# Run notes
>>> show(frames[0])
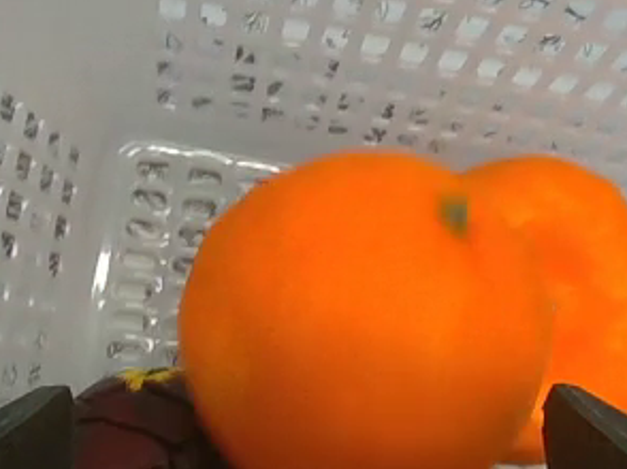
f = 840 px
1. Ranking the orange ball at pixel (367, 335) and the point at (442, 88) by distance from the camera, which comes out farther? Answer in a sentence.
Of the orange ball at pixel (367, 335) and the point at (442, 88), the camera is farther from the point at (442, 88).
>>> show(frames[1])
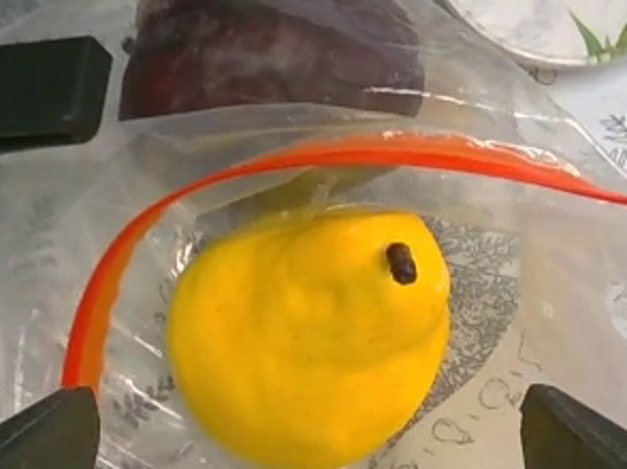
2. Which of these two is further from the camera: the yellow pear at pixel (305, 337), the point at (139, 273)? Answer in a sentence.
Of the two, the yellow pear at pixel (305, 337) and the point at (139, 273), the farther is the point at (139, 273).
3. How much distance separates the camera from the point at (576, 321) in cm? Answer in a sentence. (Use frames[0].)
The point at (576, 321) sits 21.3 cm from the camera.
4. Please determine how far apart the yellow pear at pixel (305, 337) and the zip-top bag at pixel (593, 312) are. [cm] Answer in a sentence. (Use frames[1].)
The straight-line distance between the yellow pear at pixel (305, 337) and the zip-top bag at pixel (593, 312) is 11.4 cm.
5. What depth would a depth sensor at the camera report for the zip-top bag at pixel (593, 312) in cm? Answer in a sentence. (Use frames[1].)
The camera sees the zip-top bag at pixel (593, 312) at a depth of 26.1 cm.
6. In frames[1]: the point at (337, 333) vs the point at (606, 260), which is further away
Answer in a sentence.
Looking at the point at (337, 333) and the point at (606, 260), the one further back is the point at (606, 260).
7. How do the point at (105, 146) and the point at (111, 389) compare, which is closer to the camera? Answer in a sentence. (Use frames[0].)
Between the point at (111, 389) and the point at (105, 146), the nearer to the camera turns out to be the point at (111, 389).
